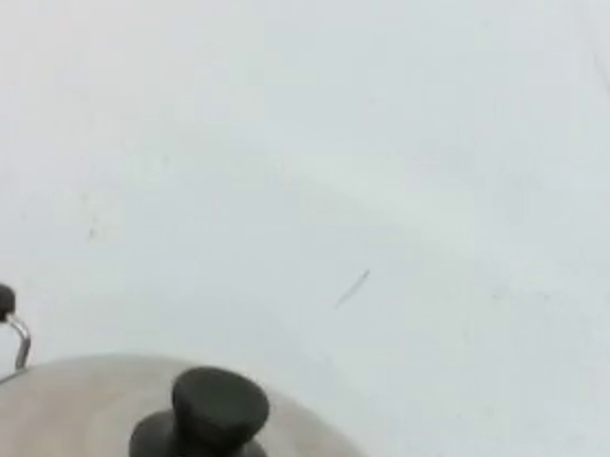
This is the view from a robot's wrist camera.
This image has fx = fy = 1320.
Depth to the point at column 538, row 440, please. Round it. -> Roughly 63 cm from the viewpoint.
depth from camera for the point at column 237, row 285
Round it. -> The camera is 67 cm from the point at column 237, row 285.
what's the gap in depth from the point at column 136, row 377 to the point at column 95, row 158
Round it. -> Just about 16 cm.
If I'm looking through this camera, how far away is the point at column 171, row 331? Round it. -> 70 cm.
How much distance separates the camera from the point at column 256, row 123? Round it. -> Approximately 64 cm.
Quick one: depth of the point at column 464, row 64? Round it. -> Approximately 59 cm.
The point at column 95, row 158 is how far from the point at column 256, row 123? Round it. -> About 10 cm, straight-line.
